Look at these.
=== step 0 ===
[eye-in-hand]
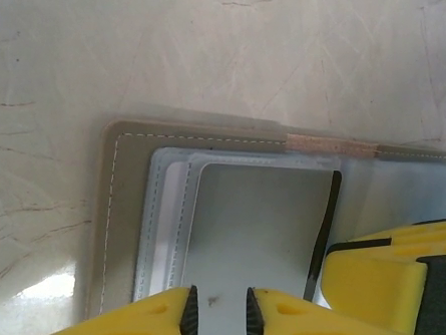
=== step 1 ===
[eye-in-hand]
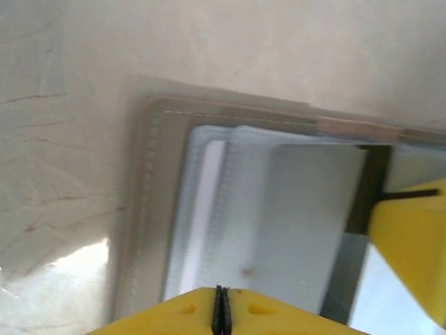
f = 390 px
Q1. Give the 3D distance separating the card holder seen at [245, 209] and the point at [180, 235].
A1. 0.022 metres

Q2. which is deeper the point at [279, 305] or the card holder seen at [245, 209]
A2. the card holder seen at [245, 209]

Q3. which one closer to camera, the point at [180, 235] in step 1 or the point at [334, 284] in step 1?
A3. the point at [180, 235] in step 1

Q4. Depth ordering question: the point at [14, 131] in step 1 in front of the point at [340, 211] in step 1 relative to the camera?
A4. yes

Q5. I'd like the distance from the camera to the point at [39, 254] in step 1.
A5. 0.099 metres

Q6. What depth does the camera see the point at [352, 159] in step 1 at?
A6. 0.135 metres

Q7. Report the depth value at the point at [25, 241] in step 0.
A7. 0.098 metres

